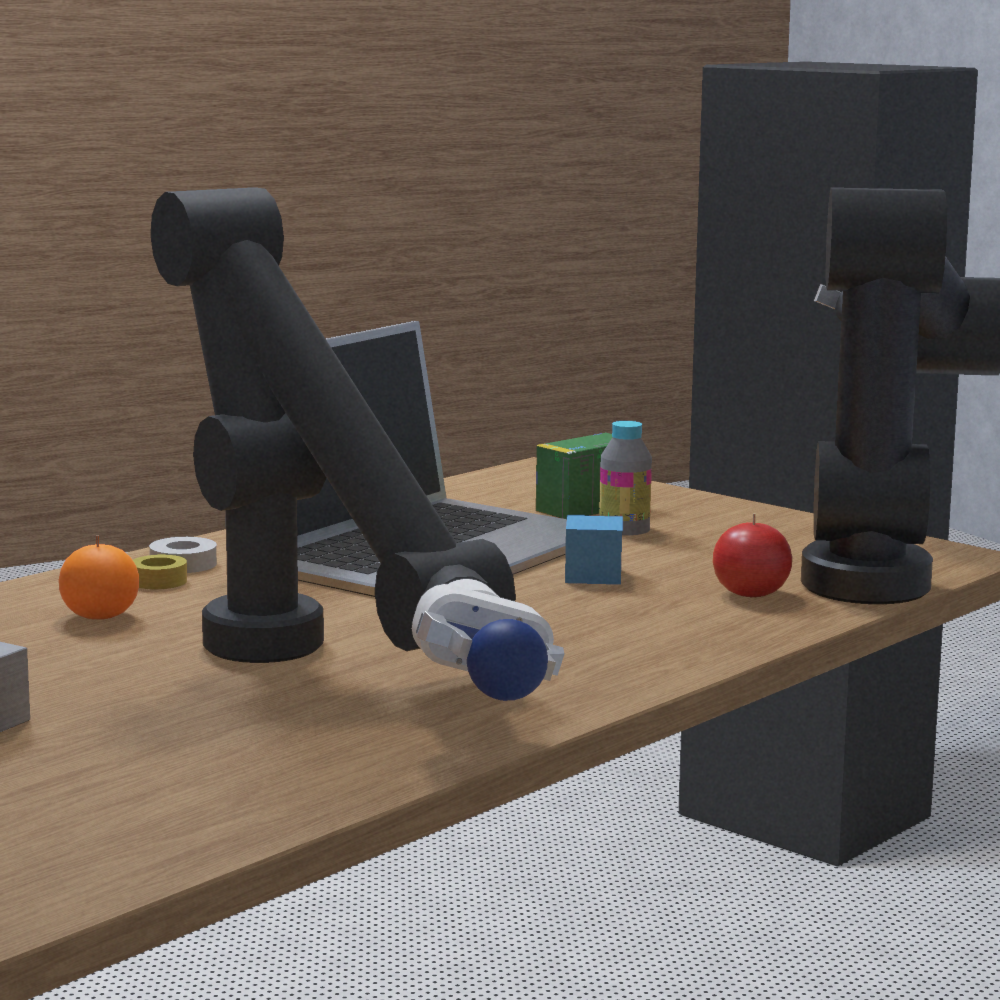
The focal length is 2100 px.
Give me the range from the camera to the ball at <507, 659>. Tell me briefly.
Close to 1.43 m.
What distance is the bottle at <626, 478> from the camera at? Tell me briefly.
Maybe 2.11 m.
Work out how far the box at <570, 476> is from the camera's viewpoint. Tell me briefly.
2.18 m.
